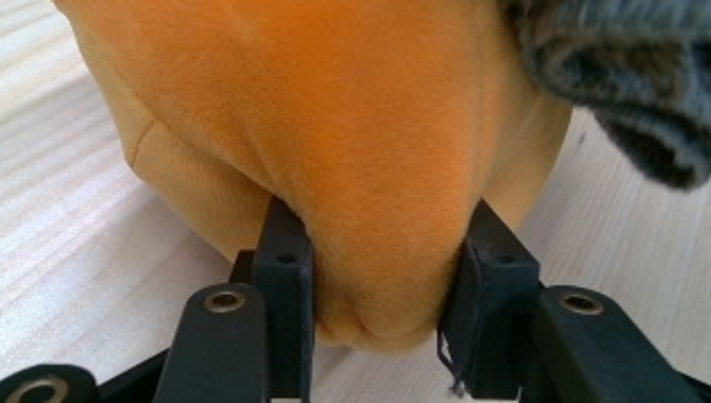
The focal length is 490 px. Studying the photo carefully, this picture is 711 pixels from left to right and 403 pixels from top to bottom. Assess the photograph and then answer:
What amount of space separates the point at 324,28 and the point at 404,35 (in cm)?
1.2

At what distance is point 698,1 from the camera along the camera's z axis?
8.2 centimetres

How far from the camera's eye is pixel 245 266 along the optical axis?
0.087 m

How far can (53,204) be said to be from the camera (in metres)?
0.144

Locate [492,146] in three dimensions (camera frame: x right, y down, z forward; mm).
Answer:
(23, -10, 85)

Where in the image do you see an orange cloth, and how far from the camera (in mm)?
(327, 100), 73 mm

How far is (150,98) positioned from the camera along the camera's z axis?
84 mm

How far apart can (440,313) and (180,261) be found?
0.290 ft

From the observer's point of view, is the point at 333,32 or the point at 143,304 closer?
the point at 333,32

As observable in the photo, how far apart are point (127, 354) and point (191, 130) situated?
0.242 ft

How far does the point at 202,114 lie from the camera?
0.081m

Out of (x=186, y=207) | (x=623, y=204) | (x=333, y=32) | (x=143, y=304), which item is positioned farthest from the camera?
(x=623, y=204)

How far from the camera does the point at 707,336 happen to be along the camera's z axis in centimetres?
18.5

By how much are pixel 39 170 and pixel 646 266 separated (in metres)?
0.222

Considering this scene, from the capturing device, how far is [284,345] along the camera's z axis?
78 millimetres

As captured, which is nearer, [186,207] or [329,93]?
[329,93]

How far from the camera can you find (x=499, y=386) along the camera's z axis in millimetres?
81

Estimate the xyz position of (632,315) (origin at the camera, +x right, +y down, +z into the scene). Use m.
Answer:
(0.100, 0.041, 0.181)
